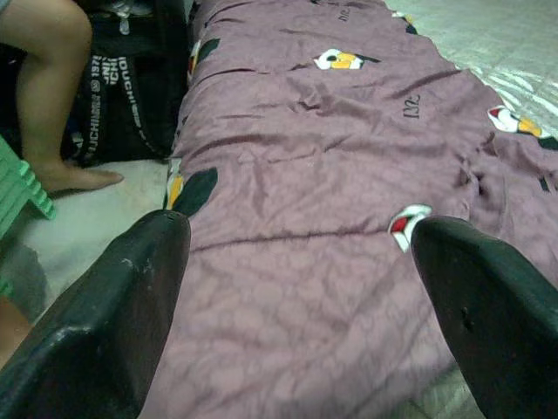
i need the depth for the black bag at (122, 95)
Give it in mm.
960 millimeters
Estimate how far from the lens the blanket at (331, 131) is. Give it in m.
0.457 meters
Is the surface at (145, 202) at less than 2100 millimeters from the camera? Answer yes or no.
Yes
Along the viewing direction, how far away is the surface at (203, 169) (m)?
0.430 meters
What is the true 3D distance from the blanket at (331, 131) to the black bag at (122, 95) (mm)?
736 millimeters
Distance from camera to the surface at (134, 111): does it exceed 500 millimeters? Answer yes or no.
Yes
